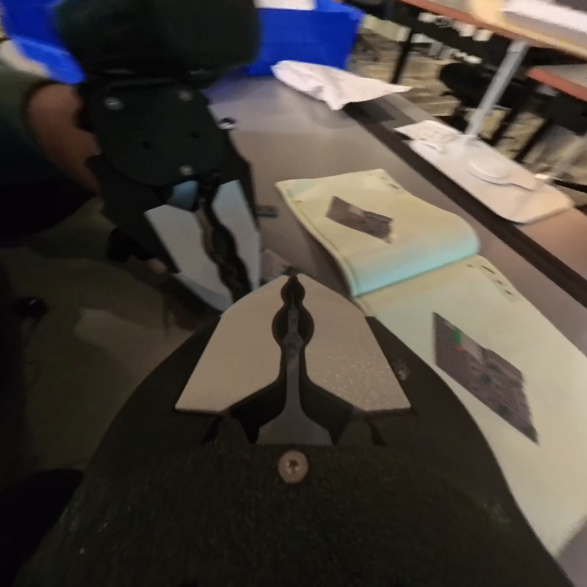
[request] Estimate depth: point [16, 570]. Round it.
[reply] 11 cm.
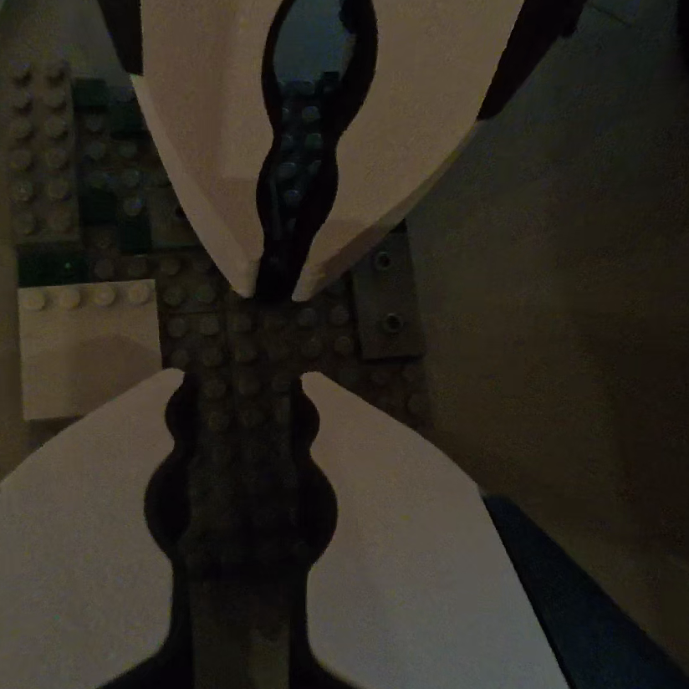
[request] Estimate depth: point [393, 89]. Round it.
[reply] 13 cm.
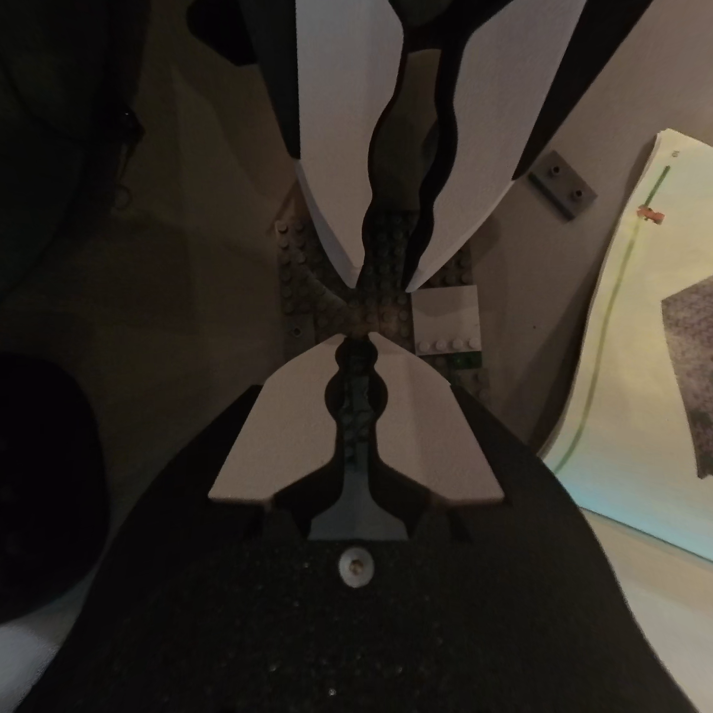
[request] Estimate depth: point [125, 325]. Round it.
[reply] 15 cm.
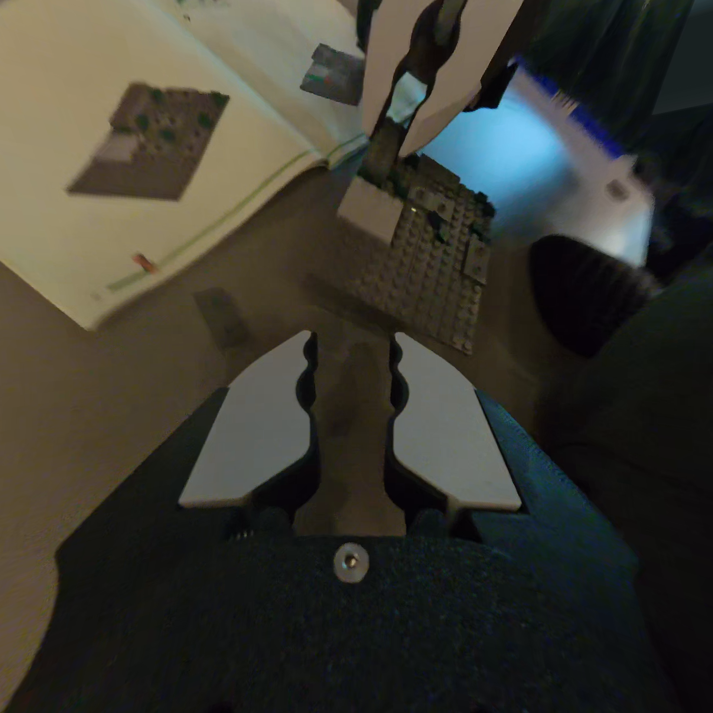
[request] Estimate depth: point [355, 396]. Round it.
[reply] 18 cm.
